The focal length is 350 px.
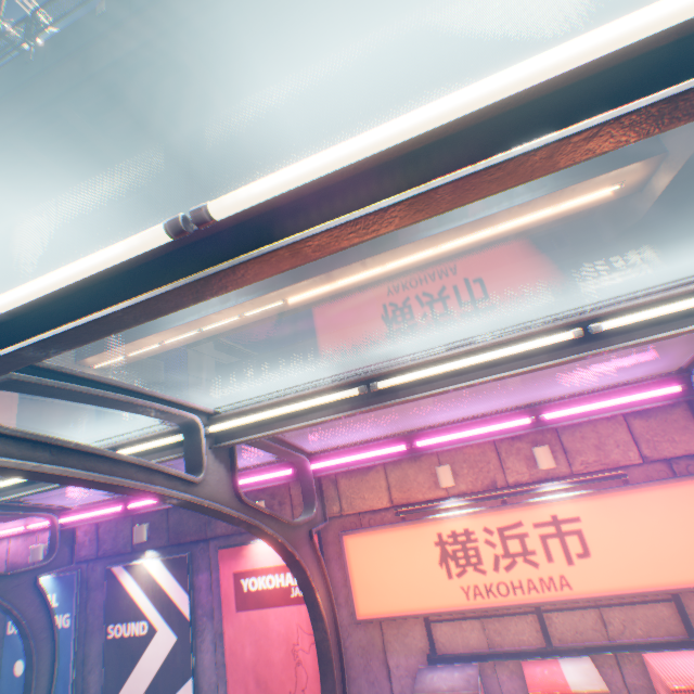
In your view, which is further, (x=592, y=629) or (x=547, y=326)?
(x=592, y=629)

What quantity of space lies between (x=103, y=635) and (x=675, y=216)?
24.5 m

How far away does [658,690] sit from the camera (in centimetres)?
536

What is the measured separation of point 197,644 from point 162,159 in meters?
13.1

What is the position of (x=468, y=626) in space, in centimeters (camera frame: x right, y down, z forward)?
(233, 534, 664)

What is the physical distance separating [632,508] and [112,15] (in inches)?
610

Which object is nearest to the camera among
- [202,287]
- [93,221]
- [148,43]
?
[202,287]

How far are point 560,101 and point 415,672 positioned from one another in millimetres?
9033

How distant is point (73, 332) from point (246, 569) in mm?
8161

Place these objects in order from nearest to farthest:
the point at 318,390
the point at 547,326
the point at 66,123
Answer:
1. the point at 547,326
2. the point at 318,390
3. the point at 66,123

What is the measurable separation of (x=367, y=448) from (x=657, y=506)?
16.9 feet

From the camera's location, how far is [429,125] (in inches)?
50.6

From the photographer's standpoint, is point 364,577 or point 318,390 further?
point 364,577

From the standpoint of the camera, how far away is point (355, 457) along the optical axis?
7.04m

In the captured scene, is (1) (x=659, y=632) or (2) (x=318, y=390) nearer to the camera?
(2) (x=318, y=390)

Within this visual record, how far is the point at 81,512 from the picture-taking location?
8938 millimetres

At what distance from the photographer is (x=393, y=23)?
8336mm

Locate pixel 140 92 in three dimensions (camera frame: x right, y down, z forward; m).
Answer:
(-5.11, -6.29, 8.58)

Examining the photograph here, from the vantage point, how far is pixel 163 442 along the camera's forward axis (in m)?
4.72

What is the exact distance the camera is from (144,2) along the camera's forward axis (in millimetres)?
8117

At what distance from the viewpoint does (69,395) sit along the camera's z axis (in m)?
3.18

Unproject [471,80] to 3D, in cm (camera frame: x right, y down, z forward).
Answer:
(319, -684, 892)

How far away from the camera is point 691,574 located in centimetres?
568
